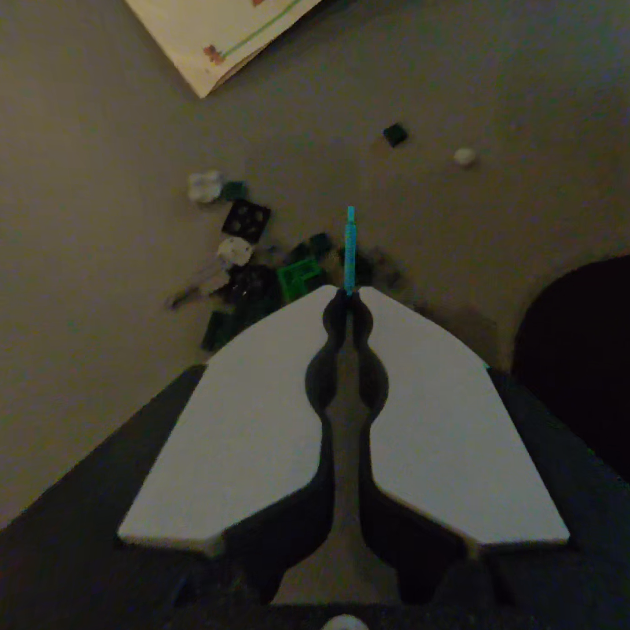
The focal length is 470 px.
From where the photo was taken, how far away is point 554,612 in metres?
0.053

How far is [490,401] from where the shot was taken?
8.4cm

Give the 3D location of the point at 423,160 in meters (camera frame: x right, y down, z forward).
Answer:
(0.050, -0.068, 0.202)

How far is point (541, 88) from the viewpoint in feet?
0.674

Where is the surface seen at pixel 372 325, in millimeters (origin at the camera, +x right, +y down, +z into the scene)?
(14, 3, 108)

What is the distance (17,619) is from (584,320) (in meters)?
0.171

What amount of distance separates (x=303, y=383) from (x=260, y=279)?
0.340 ft

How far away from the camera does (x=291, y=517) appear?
67 mm

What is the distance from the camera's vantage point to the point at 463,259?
187 millimetres

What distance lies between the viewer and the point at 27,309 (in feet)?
0.675

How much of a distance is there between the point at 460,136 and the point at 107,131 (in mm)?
162

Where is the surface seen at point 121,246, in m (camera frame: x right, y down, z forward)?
(-0.081, -0.029, 0.209)

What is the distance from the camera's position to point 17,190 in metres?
0.224

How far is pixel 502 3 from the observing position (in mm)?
222

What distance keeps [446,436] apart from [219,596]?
0.138 ft

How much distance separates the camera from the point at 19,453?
18.7 cm
